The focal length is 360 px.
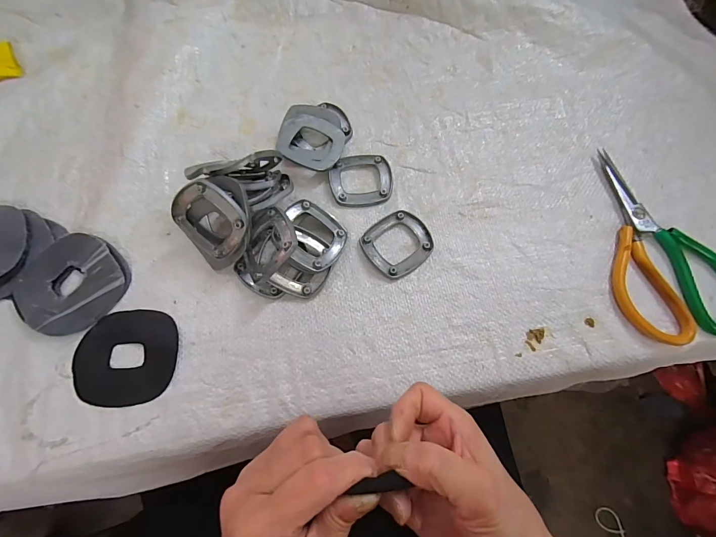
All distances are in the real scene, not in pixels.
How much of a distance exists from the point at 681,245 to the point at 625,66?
0.225m

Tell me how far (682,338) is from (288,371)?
33.2 centimetres

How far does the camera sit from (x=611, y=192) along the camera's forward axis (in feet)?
1.152

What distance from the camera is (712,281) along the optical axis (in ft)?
1.050

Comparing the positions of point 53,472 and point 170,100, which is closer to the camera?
point 53,472

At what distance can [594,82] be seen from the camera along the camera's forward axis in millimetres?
403

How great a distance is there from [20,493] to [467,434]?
32.9 cm

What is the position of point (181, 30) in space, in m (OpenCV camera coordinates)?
(-0.198, -0.268, 0.399)

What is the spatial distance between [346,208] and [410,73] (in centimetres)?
18.9

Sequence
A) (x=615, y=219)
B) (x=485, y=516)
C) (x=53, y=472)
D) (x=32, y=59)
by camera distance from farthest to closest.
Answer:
1. (x=32, y=59)
2. (x=615, y=219)
3. (x=53, y=472)
4. (x=485, y=516)

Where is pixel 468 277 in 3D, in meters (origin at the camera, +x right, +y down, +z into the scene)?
(0.101, 0.009, 0.325)

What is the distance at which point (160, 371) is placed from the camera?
288 mm

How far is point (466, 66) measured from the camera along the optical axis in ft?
1.346

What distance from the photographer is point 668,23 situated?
430 mm

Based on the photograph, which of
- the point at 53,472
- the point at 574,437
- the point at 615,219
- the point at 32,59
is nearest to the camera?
the point at 53,472

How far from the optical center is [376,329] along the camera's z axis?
1.005 ft

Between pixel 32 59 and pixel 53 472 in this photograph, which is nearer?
pixel 53 472

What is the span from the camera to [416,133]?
0.378 meters

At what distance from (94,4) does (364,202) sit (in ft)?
1.348

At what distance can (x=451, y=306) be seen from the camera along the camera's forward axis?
0.315 m

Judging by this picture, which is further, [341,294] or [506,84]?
[506,84]

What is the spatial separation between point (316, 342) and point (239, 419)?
84 millimetres

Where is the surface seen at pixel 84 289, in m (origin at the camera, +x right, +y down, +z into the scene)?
(-0.235, 0.018, 0.305)
